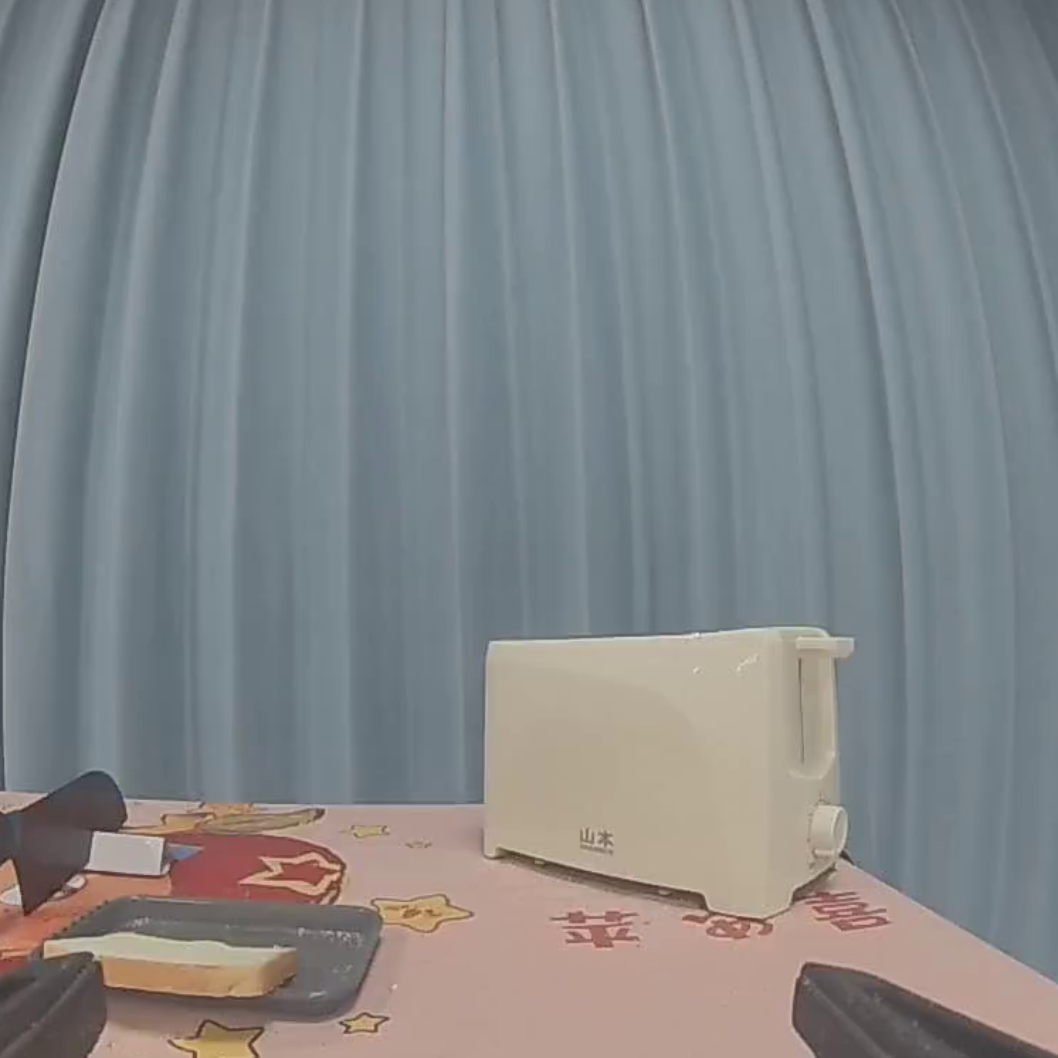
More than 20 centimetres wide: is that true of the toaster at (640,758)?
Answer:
nope
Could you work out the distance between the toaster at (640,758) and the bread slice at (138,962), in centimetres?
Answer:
~29.1 centimetres
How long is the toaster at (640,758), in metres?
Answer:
Approximately 0.234 metres.
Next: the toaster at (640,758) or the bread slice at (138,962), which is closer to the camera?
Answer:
The nearer one is the bread slice.
